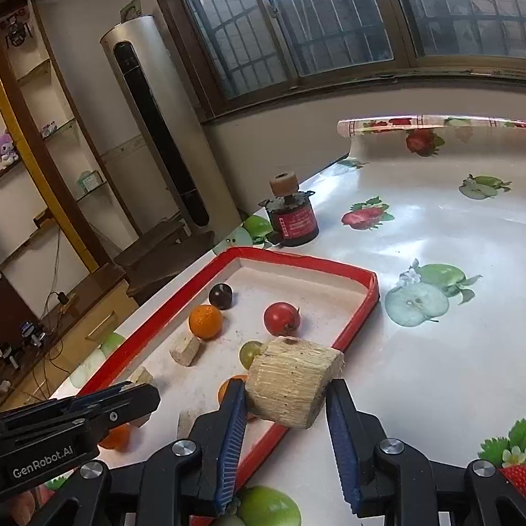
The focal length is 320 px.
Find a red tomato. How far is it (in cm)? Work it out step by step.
Position in the image: (280, 318)
Edges: (264, 318), (300, 318)
Apparent size = 300 − 264 = 36 px
Actual size ≈ 3.2 cm
Depth = focal length × actual size ÷ apparent size = 320 × 3.2 ÷ 36 = 28.4 cm
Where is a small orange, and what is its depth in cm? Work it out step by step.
Position in the image: (206, 318)
Edges: (205, 304), (205, 339)
Apparent size = 339 − 304 = 35 px
Actual size ≈ 3.5 cm
Depth = focal length × actual size ÷ apparent size = 320 × 3.5 ÷ 35 = 32.0 cm
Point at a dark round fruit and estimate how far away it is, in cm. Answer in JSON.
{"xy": [221, 295], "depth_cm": 33.4}
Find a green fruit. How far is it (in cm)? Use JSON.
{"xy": [269, 514], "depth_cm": 17.3}
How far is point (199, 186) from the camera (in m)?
1.82
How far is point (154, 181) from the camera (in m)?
1.95
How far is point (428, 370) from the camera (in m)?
0.21
